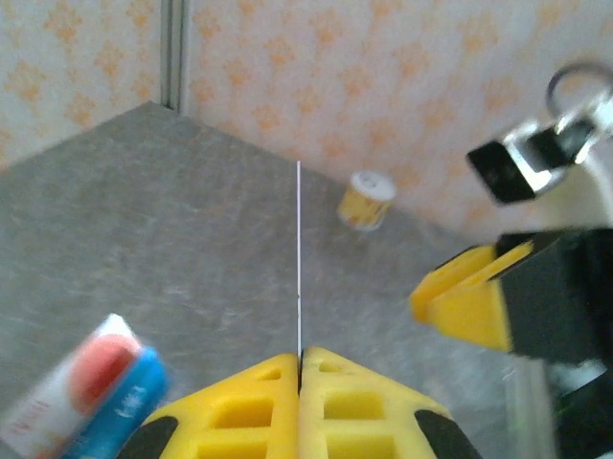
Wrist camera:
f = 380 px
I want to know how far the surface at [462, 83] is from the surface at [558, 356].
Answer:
around 49.8 centimeters
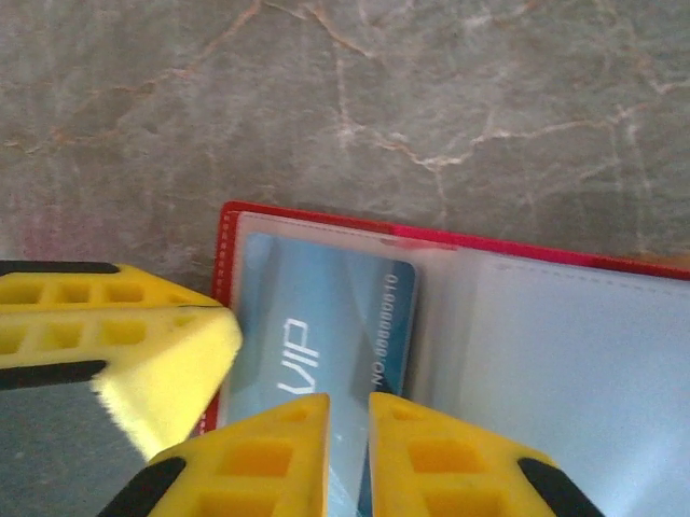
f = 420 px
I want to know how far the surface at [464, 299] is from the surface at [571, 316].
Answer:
around 2.1 centimeters
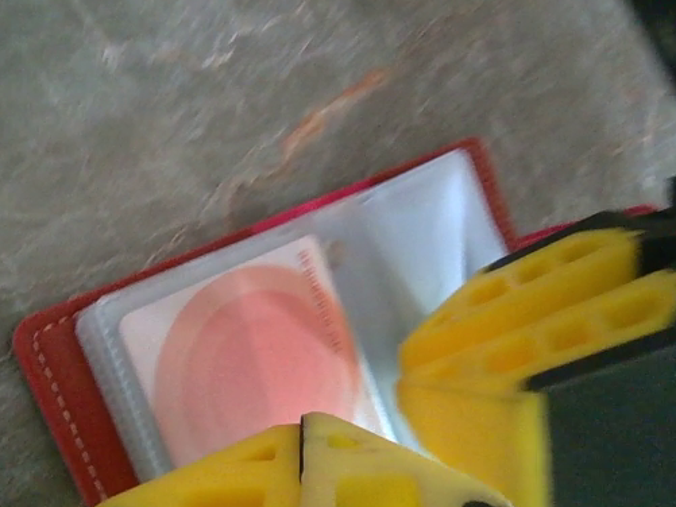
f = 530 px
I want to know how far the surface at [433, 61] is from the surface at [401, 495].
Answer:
around 16.0 centimeters
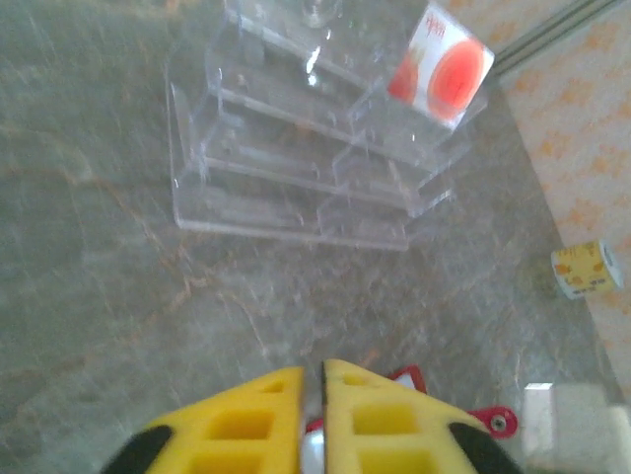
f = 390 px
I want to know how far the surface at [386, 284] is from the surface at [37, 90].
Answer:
around 23.7 centimeters
